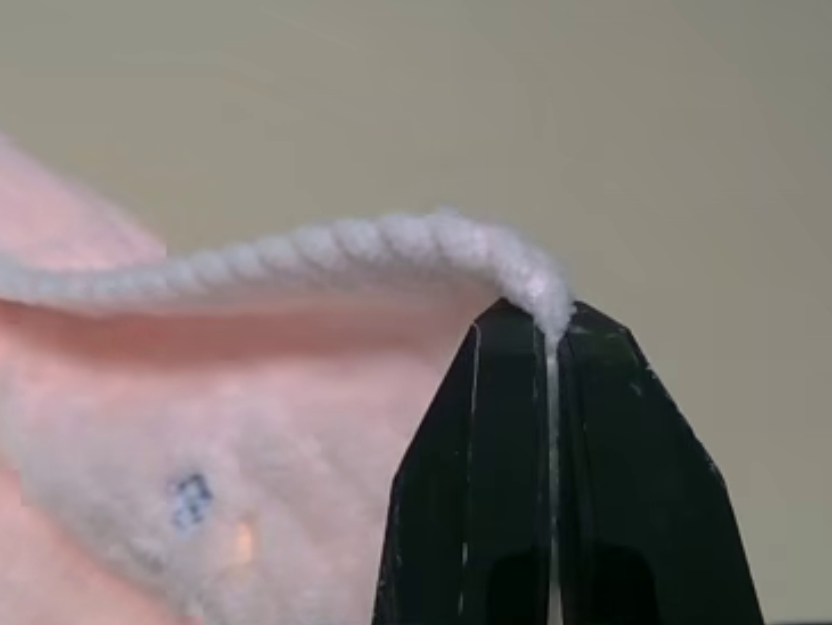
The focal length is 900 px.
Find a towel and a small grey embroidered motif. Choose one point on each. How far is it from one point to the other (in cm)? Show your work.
Towel: at (71, 466), depth ≈ 20.2 cm
Small grey embroidered motif: at (192, 496), depth ≈ 19.5 cm
Difference in the image plane ≈ 3.0 cm
Depth difference = 20.2 − 19.5 = 0.7 cm
Distance = √(difference in the image plane² + depth difference²) = √(3.0² + 0.7²) = 3.1 cm
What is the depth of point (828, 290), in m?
0.429
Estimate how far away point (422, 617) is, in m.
0.075
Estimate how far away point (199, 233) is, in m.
0.317
